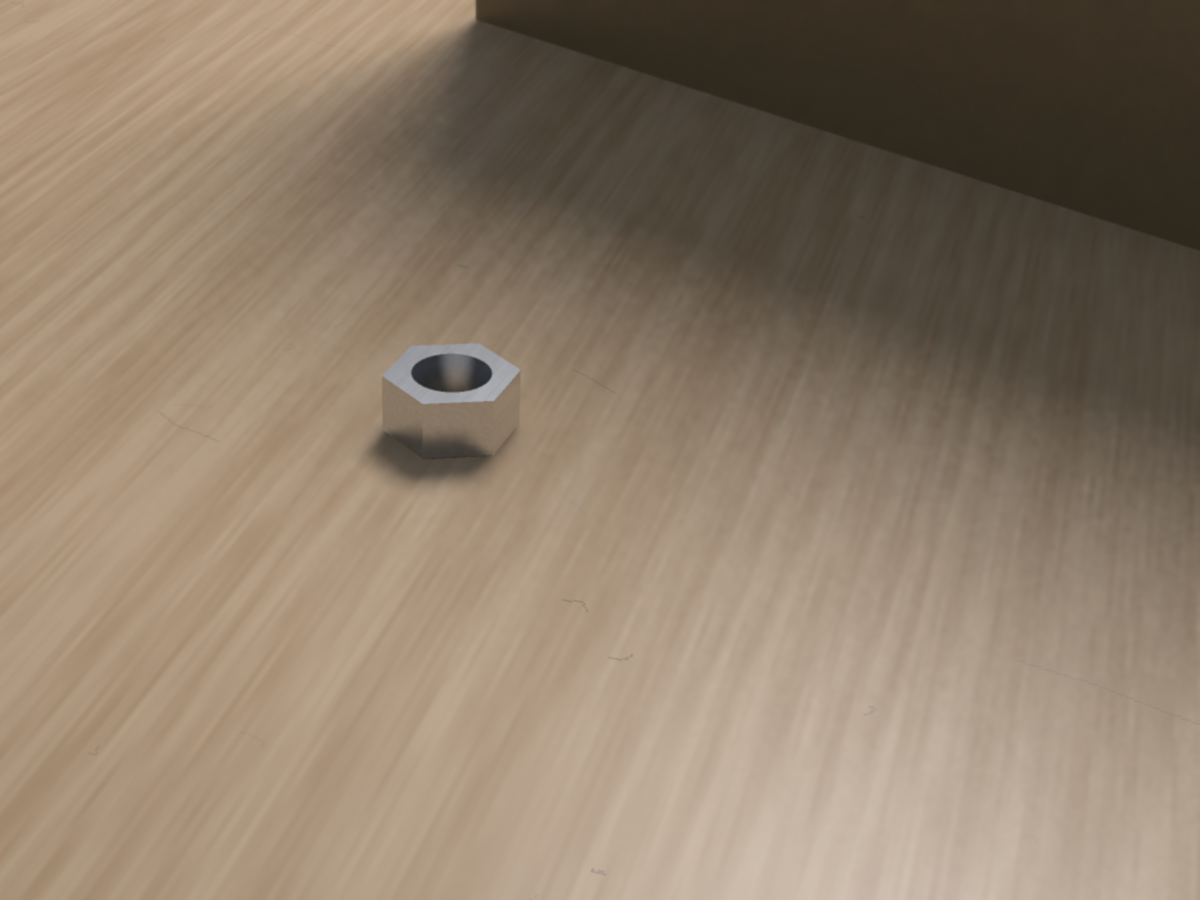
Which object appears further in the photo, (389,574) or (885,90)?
(885,90)

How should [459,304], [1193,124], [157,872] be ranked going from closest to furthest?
1. [157,872]
2. [459,304]
3. [1193,124]

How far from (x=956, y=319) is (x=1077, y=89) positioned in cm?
6.7

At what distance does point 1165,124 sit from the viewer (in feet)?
1.28

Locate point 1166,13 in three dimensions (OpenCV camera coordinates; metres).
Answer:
(0.109, -0.084, 0.381)

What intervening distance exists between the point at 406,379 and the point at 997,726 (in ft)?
0.36

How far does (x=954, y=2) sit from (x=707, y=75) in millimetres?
68

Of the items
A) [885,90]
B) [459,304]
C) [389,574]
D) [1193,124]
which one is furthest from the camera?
[885,90]

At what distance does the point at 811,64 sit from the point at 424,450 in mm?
169

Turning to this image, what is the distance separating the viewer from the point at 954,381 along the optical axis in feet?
1.13

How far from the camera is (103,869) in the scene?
0.23 meters

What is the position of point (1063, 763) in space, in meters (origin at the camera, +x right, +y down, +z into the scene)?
(0.060, 0.040, 0.255)

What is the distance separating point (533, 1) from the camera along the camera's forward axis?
0.48 meters

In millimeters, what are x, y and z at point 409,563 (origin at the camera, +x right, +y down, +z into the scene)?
(-28, 16, 288)

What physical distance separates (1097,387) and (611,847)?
14.8 cm

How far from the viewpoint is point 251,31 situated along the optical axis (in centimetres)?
48.0

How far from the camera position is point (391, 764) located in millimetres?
249

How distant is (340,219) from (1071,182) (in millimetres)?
149

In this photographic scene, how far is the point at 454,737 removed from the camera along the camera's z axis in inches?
10.00

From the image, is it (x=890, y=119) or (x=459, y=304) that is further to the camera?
(x=890, y=119)

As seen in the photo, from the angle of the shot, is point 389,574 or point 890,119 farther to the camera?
point 890,119

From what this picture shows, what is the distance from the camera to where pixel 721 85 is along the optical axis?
0.46m

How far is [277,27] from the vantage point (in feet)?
1.59
